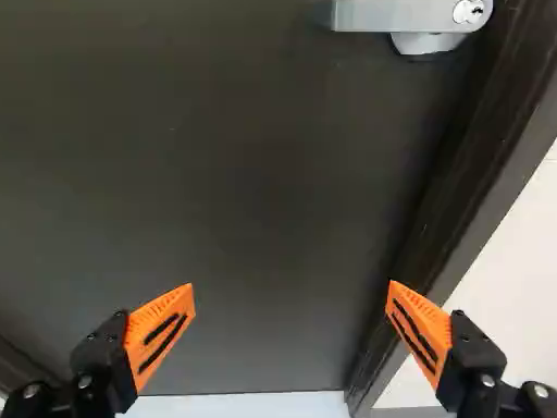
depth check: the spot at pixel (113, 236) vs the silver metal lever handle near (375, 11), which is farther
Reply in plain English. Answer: My answer is the spot at pixel (113, 236).
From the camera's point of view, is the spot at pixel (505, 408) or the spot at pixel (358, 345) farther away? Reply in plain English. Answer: The farther one is the spot at pixel (358, 345).
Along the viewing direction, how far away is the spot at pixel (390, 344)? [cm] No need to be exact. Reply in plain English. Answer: Roughly 51 centimeters.
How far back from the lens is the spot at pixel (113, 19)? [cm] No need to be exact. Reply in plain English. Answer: 27 centimeters.
